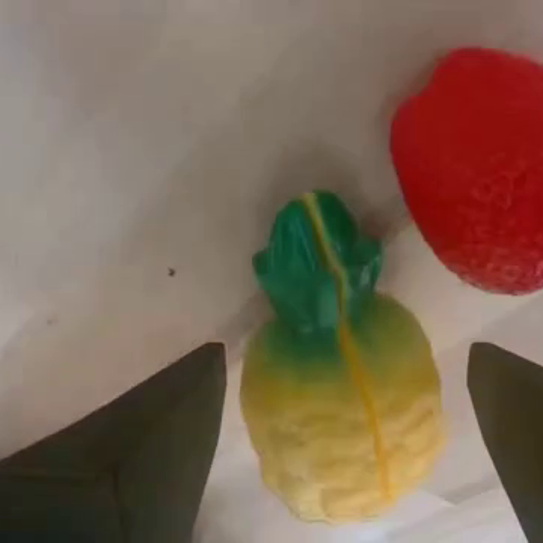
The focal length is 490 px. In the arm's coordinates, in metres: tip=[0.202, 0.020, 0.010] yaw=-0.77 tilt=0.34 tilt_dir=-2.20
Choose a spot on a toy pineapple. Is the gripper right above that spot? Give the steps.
Toy pineapple: at (340, 379)
Going straight down, the gripper lands at: (355, 357)
Error right in the picture: about -0.004 m
Error up in the picture: about 0.001 m
Picture right, in the arm's axes = (cos(yaw), sin(yaw)) = (cos(-0.77), sin(-0.77)) = (0.718, -0.696)
Picture up, in the arm's axes = (-sin(yaw), cos(yaw)) = (0.696, 0.718)
Move = error right * picture right + error up * picture up = -0.004 * (0.718, -0.696) + 0.001 * (0.696, 0.718) = (-0.002, 0.004) m
Target = tip + move = (0.202, 0.020) + (-0.002, 0.004) = (0.200, 0.024) m
Distance to move = sqrt((-0.002)^2 + 0.004^2) = 0.004 m
Lined up (within 0.02 m)? 0.004 < 0.02, so yes
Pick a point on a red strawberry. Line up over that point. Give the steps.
Red strawberry: at (518, 145)
Going straight down, the gripper lands at: (355, 357)
Error right in the picture: about 0.022 m
Error up in the picture: about 0.051 m
Picture right, in the arm's axes = (cos(yaw), sin(yaw)) = (cos(-0.77), sin(-0.77)) = (0.718, -0.696)
Picture up, in the arm's axes = (-sin(yaw), cos(yaw)) = (0.696, 0.718)
Move = error right * picture right + error up * picture up = 0.022 * (0.718, -0.696) + 0.051 * (0.696, 0.718) = (0.051, 0.021) m
Target = tip + move = (0.202, 0.020) + (0.051, 0.021) = (0.253, 0.041) m
Distance to move = sqrt(0.051^2 + 0.021^2) = 0.055 m
Lined up before the move (within 0.02 m)? 0.055 >= 0.02, so no
